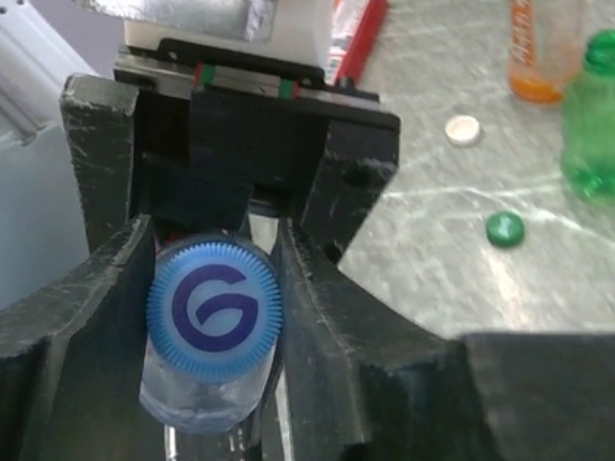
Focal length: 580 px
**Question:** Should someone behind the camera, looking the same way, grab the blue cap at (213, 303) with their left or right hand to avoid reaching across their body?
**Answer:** left

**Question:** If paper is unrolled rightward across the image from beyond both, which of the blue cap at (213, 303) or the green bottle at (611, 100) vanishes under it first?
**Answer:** the blue cap

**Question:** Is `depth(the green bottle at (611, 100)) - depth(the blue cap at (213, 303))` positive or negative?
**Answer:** positive

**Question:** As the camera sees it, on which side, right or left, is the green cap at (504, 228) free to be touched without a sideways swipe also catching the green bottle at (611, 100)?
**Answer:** left

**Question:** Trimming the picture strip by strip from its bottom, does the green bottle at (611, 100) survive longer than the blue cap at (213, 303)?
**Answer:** yes

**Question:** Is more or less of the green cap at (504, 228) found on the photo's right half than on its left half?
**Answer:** more

